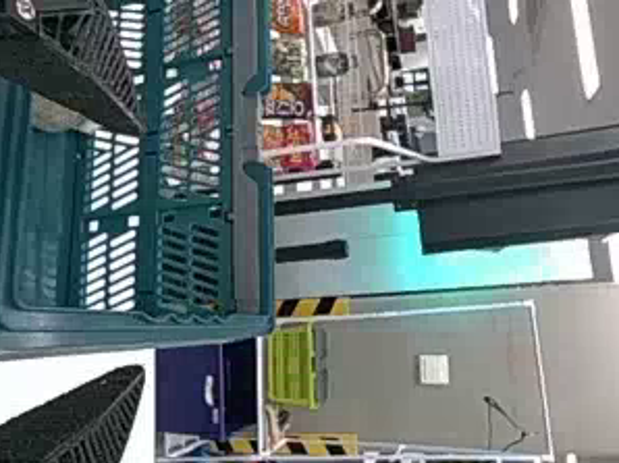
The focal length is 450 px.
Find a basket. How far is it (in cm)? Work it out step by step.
Position in the image: (298, 341)
Opposite edges: (298, 324), (298, 405)
Size in pixels = 405 − 324 = 81 px
Real size ≈ 32.9 cm
Distance = focal length × real size ÷ size in pixels = 450 × 32.9 ÷ 81 = 182.8 cm
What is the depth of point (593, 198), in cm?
131.5
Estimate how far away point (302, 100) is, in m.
1.569
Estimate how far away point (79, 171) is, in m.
0.527
